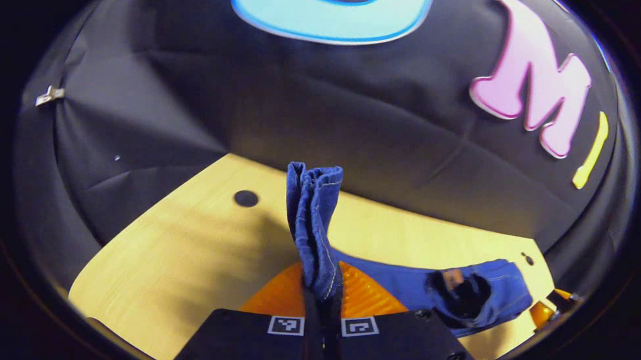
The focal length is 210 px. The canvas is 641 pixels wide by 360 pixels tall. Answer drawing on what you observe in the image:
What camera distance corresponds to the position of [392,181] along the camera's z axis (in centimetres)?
40.3

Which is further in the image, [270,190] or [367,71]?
[270,190]

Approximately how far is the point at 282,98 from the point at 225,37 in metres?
0.16

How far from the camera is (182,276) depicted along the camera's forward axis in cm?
22.4

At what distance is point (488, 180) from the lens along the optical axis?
332 millimetres

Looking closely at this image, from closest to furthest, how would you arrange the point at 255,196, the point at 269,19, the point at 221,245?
the point at 269,19 < the point at 221,245 < the point at 255,196

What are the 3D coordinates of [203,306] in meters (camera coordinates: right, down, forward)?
(-0.155, 0.194, 0.196)

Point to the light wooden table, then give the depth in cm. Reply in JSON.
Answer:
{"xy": [182, 256], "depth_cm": 25.1}

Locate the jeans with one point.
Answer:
(483, 284)

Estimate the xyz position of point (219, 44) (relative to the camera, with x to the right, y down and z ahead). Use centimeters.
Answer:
(-17.3, -25.3, 25.0)

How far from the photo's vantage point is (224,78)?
30.4cm

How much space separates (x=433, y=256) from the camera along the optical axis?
36.0cm

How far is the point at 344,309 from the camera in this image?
0.08 meters

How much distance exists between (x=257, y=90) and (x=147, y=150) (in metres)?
0.34

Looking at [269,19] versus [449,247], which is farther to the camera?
[449,247]

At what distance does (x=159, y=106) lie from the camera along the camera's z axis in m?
0.34

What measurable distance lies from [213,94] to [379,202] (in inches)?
17.33

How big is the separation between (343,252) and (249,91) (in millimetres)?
353

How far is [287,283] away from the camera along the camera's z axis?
0.351ft
